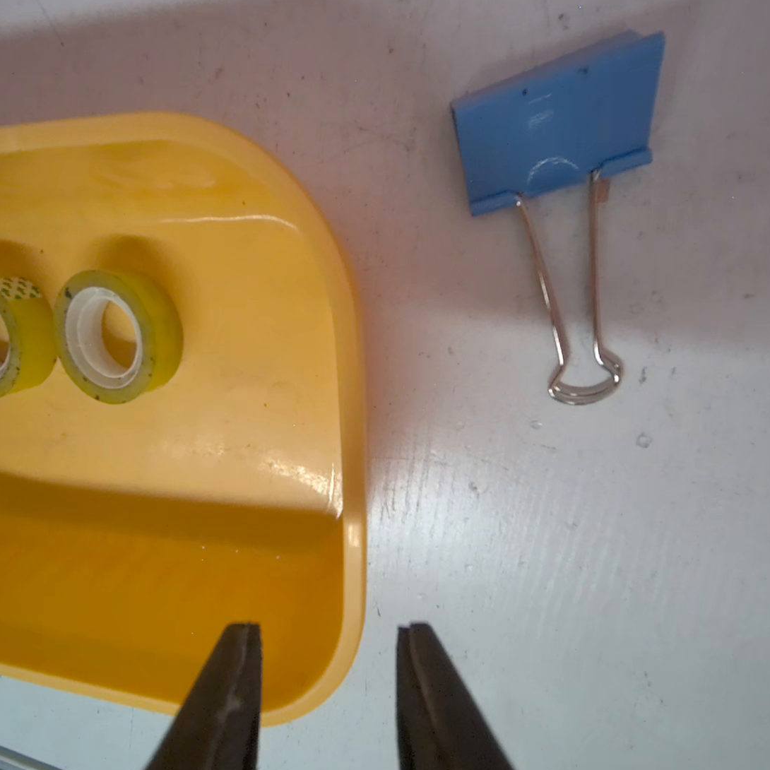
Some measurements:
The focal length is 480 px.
Q1. Measured only along the gripper's pointing direction, how far away from the fingertips is the blue binder clip located at <559, 119>?
A1. ~84 mm

Q2. The blue binder clip located at <559, 119> is the target. How far do I shift sideways and vertically to align?
A2. 58 mm right, then 90 mm up

